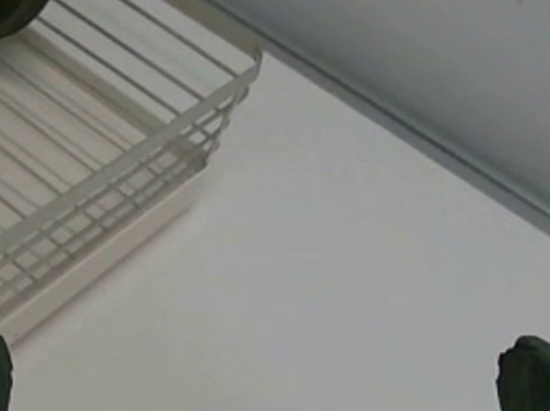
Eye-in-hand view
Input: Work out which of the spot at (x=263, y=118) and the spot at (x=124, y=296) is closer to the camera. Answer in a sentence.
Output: From the camera's viewpoint, the closer of the spot at (x=263, y=118) and the spot at (x=124, y=296) is the spot at (x=124, y=296).
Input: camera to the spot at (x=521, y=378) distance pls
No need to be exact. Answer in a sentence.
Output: From the viewpoint of this photo, the spot at (x=521, y=378) is 14 centimeters away.
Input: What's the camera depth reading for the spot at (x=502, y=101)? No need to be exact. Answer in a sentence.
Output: The distance between the lens and the spot at (x=502, y=101) is 73 centimeters.
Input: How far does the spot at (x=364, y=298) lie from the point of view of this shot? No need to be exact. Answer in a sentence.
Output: Measured from the camera, the spot at (x=364, y=298) is 60 centimeters away.
